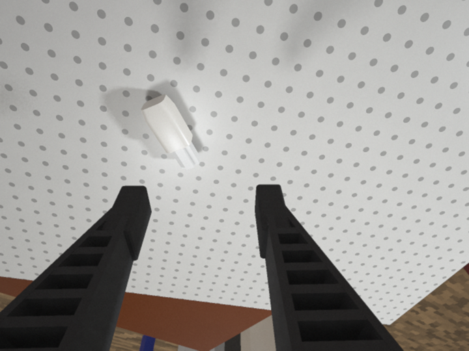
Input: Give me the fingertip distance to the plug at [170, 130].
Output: About 2.2 in.
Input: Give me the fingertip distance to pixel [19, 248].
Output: About 8.2 in.
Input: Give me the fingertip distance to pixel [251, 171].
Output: About 3.1 in.
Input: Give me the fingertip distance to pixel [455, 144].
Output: About 6.4 in.
